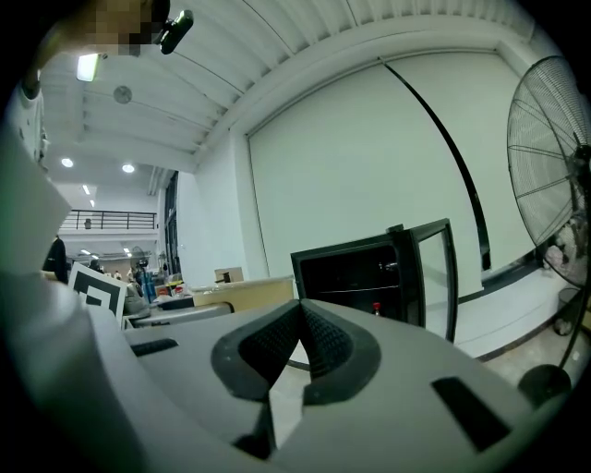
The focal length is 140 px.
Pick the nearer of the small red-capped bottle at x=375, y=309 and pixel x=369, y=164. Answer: small red-capped bottle at x=375, y=309
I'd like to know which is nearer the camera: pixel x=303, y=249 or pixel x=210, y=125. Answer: pixel x=303, y=249
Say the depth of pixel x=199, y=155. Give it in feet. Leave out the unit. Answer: 5.9
